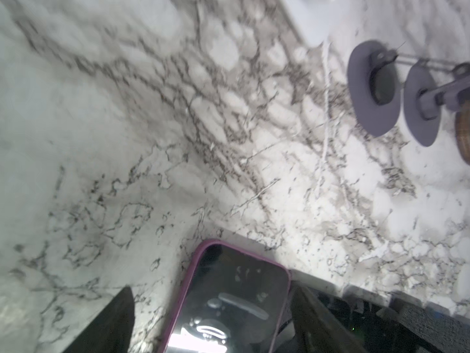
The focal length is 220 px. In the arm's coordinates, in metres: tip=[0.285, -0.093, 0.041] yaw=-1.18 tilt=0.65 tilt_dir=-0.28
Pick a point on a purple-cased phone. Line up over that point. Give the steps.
Purple-cased phone: at (224, 321)
Where the gripper would land: (189, 276)
Error right in the image ~ 0.021 m
Error up in the image ~ -0.027 m
Image right, in the arm's axes = (cos(yaw), sin(yaw)) = (cos(-1.18), sin(-1.18)) = (0.381, -0.925)
Image up, in the arm's axes = (-sin(yaw), cos(yaw)) = (0.925, 0.381)
Move = error right * image right + error up * image up = 0.021 * (0.381, -0.925) + (-0.027) * (0.925, 0.381) = (-0.017, -0.030) m
Target = tip + move = (0.285, -0.093) + (-0.017, -0.030) = (0.268, -0.123) m
Length of the move = sqrt((-0.017)**2 + (-0.030)**2) = 0.034 m
Already lined up (within 0.02 m)? 0.034 >= 0.02, so no
